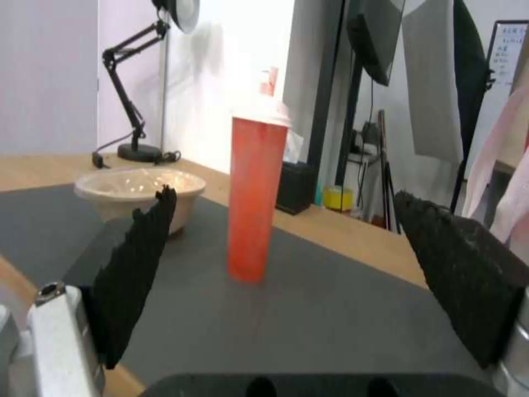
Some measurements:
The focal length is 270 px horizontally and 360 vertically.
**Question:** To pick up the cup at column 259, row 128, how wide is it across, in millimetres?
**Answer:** 65 millimetres

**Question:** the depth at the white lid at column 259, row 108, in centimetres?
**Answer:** 33.8 centimetres

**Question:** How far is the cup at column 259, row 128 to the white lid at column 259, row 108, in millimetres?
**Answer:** 19 millimetres

